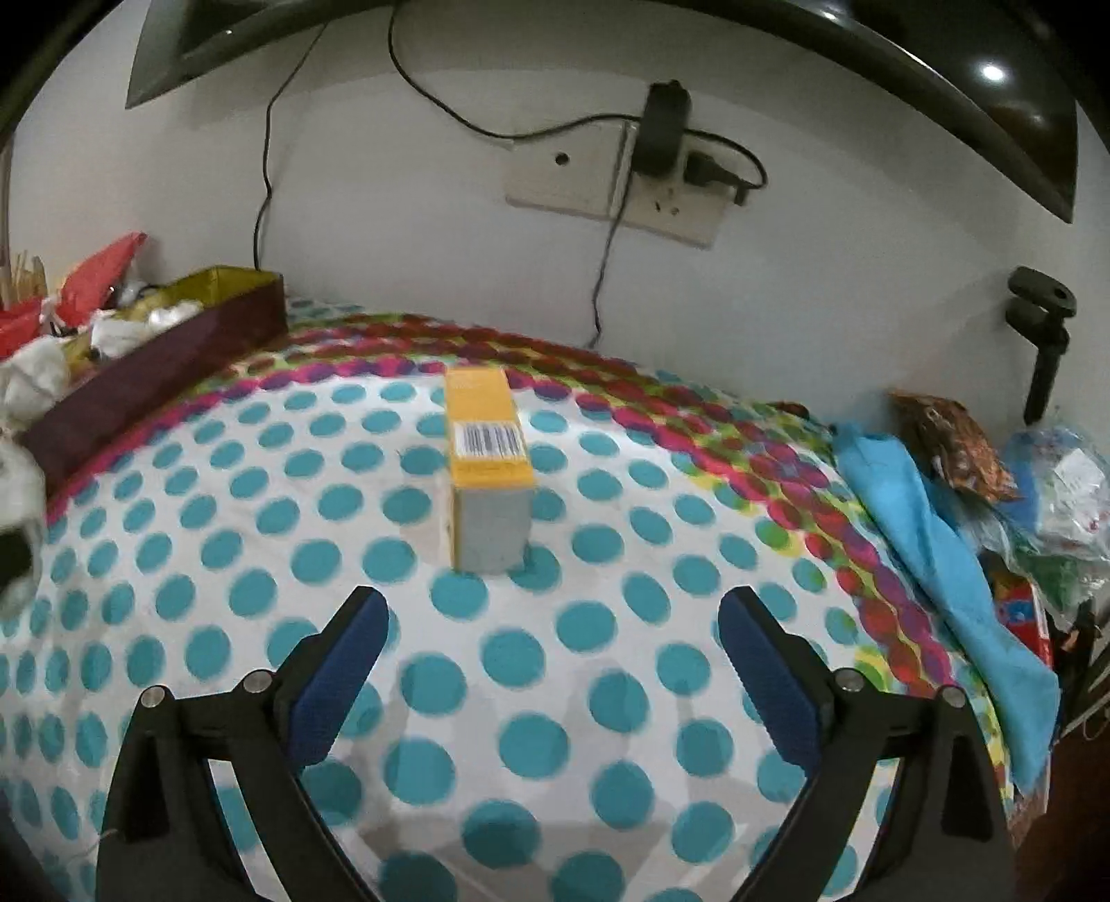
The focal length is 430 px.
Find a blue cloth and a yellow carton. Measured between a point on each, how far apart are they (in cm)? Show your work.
Blue cloth: at (880, 471), depth ≈ 25.5 cm
Yellow carton: at (487, 452), depth ≈ 15.6 cm
Difference in the image plane ≈ 27.2 cm
Depth difference = 25.5 − 15.6 = 9.9 cm
Distance = √(difference in the image plane² + depth difference²) = √(27.2² + 9.9²) = 28.9 cm
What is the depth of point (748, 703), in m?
0.141
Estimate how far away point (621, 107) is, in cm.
23.2
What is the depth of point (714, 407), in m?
0.324
